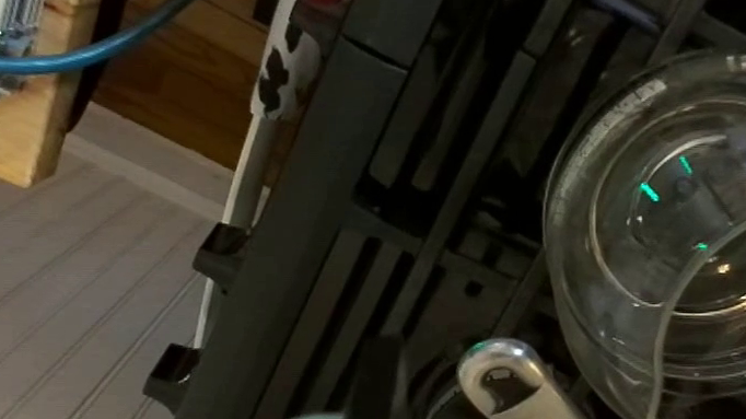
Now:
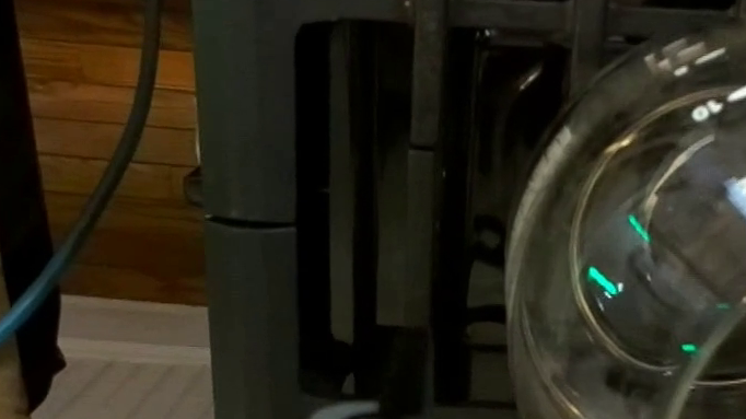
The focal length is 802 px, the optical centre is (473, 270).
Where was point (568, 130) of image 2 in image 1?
[661, 82]
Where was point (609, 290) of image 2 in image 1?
[653, 198]
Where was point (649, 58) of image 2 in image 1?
[729, 58]
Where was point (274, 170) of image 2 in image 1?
[413, 22]
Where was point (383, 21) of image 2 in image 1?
out of view
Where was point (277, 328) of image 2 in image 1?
[357, 142]
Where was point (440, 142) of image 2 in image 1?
[542, 55]
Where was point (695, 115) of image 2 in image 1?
out of view
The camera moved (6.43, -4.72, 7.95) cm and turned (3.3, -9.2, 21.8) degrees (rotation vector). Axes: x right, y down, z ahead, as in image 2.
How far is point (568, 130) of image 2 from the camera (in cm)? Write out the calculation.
Same point in image 1: (661, 82)
Lens distortion: small
Corrected for the turn = (661, 82) rotated by (-3.3, 9.2, -21.8) degrees = (717, 40)
Shift in x = 717 − 568 = 149 px
Pixels from centre = 717 − 473 = 244 px
Depth = (focal length × move right − pixels from centre × move ahead) ÷ shift = (802 × 6.43 − 244 × 7.95) ÷ 149 = (5156.86 − 1939.8) ÷ 149 = 3217.06 ÷ 149 = 21.6 cm
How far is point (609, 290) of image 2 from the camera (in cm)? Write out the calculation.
Same point in image 1: (653, 198)
Lens distortion: small
Corrected for the turn = (653, 198) rotated by (-3.3, 9.2, -21.8) degrees = (756, 152)
Shift in x = 756 − 609 = 147 px
Pixels from centre = 756 − 473 = 283 px
Depth = (focal length × move right − pixels from centre × move ahead) ÷ shift = (802 × 6.43 − 283 × 7.95) ÷ 147 = (5156.86 − 2249.85) ÷ 147 = 2907.01 ÷ 147 = 19.8 cm
